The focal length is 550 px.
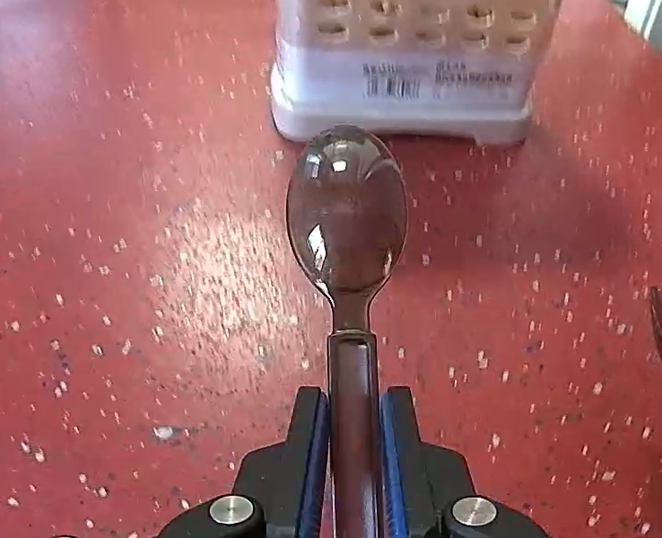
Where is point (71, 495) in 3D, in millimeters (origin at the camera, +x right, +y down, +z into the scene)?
(-94, 81, 172)

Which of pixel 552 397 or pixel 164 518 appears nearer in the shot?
pixel 164 518

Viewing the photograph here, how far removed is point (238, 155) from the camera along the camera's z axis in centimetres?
29.5

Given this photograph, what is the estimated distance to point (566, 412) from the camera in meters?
0.202

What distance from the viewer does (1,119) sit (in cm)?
31.8

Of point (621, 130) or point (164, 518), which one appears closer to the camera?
point (164, 518)

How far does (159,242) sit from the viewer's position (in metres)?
0.251

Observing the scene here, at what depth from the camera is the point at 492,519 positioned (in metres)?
0.075

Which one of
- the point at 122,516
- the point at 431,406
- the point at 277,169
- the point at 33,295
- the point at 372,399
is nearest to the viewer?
the point at 372,399

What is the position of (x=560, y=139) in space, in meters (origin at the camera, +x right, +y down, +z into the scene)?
(0.144, -0.082, 0.323)

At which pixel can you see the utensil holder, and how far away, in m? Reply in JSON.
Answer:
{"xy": [417, 25], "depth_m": 0.253}

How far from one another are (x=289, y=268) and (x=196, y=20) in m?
0.277

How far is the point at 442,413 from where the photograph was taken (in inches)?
7.94

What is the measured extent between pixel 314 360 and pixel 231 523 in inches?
5.45

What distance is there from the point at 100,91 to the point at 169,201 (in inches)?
5.24

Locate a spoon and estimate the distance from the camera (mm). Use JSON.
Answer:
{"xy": [347, 223], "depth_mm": 137}

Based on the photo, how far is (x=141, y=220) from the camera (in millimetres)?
260

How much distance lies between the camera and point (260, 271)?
243 mm

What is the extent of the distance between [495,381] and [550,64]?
29.3 cm
